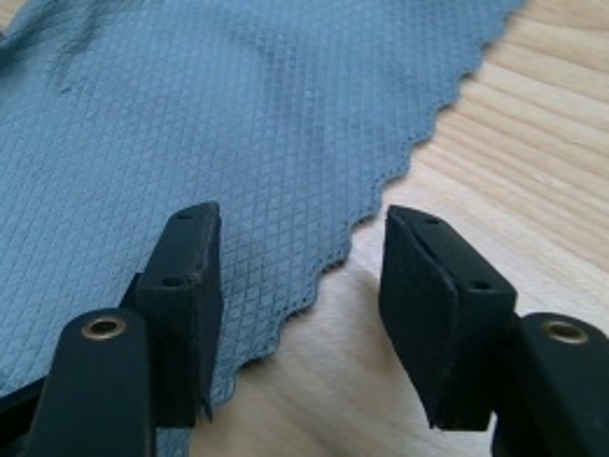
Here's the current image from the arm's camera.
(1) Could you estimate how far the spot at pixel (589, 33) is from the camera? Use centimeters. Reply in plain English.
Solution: The spot at pixel (589, 33) appears at a camera distance of 15.6 centimeters.
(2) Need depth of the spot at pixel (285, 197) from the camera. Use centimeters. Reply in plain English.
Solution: Measured from the camera, the spot at pixel (285, 197) is 12.1 centimeters away.
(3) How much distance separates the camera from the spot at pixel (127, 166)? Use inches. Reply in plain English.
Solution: The distance from the camera to the spot at pixel (127, 166) is 4.3 inches.
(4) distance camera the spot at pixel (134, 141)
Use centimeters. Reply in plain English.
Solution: The spot at pixel (134, 141) lies at roughly 11.4 centimeters from the camera.
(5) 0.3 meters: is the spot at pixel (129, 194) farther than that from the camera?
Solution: no
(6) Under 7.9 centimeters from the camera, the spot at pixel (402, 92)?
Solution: no
